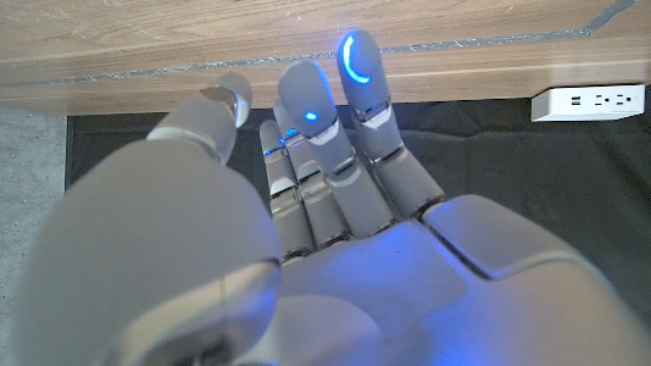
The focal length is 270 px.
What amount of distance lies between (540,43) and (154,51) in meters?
0.51

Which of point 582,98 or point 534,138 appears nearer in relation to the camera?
point 582,98

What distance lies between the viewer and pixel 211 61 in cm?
41.2

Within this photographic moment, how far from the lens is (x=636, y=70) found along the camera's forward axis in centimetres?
39.4

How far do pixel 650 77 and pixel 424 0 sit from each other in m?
0.45

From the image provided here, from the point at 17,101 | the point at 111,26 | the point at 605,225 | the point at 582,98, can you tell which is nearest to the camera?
the point at 111,26

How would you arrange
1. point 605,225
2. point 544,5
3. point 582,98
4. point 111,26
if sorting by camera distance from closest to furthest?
point 544,5 → point 111,26 → point 582,98 → point 605,225

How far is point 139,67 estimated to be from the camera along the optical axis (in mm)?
446

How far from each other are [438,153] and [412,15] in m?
0.36

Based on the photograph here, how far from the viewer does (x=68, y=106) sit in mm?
736

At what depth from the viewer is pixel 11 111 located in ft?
2.53

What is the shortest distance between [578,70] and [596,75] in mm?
48

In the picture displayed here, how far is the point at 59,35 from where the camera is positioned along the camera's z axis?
349mm

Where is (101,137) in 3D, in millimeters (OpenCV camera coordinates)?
(-677, -128, 838)

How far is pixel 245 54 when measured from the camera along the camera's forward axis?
1.253 feet

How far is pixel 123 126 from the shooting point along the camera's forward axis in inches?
31.64

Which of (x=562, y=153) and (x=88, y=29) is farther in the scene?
(x=562, y=153)

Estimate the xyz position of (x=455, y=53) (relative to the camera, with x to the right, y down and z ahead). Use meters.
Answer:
(0.173, -0.159, 0.357)

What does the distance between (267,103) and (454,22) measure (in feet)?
1.46

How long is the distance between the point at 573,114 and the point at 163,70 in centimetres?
71.5

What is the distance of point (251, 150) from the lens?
2.266 ft

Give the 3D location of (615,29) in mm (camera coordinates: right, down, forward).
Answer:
(318, -155, 291)

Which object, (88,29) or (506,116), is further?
(506,116)
